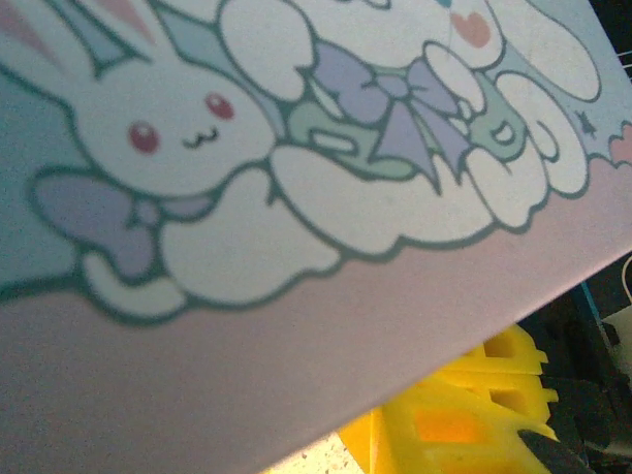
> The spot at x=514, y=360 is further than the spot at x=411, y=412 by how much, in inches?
1.9 inches
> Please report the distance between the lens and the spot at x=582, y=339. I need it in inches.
5.1 inches
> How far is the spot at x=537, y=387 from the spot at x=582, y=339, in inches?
1.2 inches
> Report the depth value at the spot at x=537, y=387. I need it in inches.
4.5 inches
